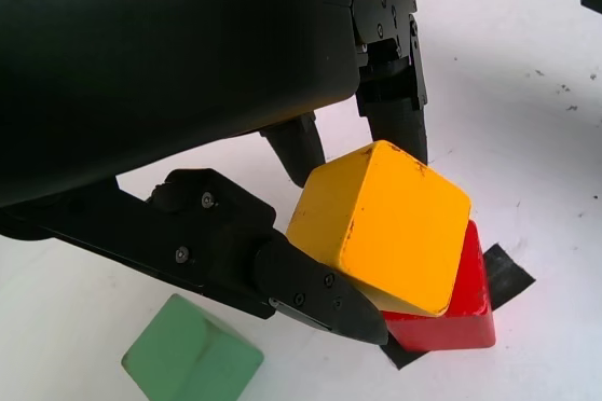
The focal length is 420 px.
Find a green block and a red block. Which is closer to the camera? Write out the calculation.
Green block: at (191, 364), depth ~ 21.4 cm
Red block: at (465, 327), depth ~ 19.3 cm
Depths: 19.3 < 21.4
Closer: red block
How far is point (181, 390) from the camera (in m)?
0.210
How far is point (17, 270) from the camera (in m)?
0.407
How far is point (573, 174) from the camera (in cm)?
25.0
